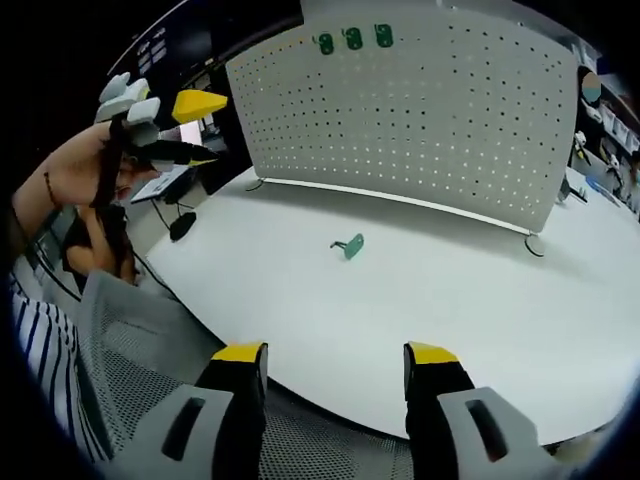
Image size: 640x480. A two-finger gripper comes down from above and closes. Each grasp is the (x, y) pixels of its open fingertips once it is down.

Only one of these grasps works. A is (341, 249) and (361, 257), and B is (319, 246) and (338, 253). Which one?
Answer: A

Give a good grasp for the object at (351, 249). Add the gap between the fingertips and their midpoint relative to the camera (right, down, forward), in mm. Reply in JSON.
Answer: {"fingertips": [[342, 241], [368, 256]], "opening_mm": 53, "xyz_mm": [34, 5, 315]}

